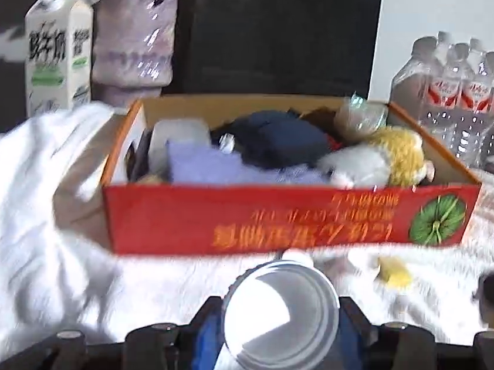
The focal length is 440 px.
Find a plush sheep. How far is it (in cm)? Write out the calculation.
Location: (381, 161)
Edges: (319, 159), (423, 155)
Size in pixels = √((423 − 319)² + (159 − 155)²) = 104 px
Real size ≈ 10.0 cm
Distance from the camera = focal length × real size ÷ size in pixels = 440 × 10.0 ÷ 104 = 42.3 cm
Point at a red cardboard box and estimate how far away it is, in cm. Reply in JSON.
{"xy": [287, 220], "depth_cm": 34.6}
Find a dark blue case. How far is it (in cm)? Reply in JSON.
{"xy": [275, 138], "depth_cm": 42.8}
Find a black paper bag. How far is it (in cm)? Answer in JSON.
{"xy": [287, 17], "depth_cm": 55.1}
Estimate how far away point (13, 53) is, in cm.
63.4
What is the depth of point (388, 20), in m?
0.645
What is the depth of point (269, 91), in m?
0.583
